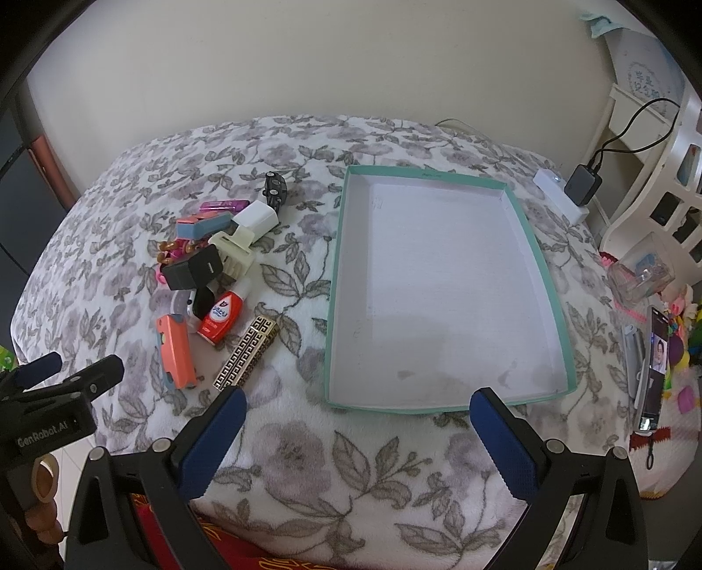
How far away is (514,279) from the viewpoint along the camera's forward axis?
0.27m

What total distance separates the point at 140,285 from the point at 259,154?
0.959 ft

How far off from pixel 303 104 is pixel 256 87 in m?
0.13

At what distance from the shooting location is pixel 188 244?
255mm

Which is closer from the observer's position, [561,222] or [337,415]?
[337,415]

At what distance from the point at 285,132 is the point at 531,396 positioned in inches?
22.46

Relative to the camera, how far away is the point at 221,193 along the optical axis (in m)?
0.35

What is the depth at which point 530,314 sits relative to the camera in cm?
24.4

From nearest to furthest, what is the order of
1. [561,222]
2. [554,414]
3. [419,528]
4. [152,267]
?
[419,528]
[554,414]
[152,267]
[561,222]

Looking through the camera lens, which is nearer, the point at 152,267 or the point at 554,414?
the point at 554,414

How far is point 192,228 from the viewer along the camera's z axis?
22.9 cm

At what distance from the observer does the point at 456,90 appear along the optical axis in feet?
1.27

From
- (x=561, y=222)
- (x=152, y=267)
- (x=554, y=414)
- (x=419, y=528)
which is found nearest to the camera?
(x=419, y=528)

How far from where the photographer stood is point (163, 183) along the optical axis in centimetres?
38.1

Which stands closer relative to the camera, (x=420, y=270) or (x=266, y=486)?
(x=266, y=486)

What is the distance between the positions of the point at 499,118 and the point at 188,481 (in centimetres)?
67.7

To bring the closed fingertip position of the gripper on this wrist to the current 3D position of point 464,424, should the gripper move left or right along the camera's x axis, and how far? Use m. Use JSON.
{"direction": "right", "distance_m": 0.090}

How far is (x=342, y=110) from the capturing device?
1.553 feet

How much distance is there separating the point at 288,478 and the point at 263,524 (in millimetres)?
50

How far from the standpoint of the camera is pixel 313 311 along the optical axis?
252 millimetres

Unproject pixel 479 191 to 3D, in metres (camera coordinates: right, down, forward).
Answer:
(0.176, -0.167, 0.329)

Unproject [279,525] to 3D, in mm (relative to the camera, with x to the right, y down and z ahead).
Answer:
(-61, 173, 159)

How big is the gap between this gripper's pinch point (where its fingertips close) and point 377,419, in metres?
0.09

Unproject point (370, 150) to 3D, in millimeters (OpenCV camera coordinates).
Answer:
(25, -259, 386)

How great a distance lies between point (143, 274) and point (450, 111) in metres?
0.63

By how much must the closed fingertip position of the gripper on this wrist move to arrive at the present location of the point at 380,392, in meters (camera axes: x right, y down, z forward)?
(0.019, 0.032, 0.085)

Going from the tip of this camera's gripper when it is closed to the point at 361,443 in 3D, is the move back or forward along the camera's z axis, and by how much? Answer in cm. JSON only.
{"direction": "forward", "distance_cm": 6.5}
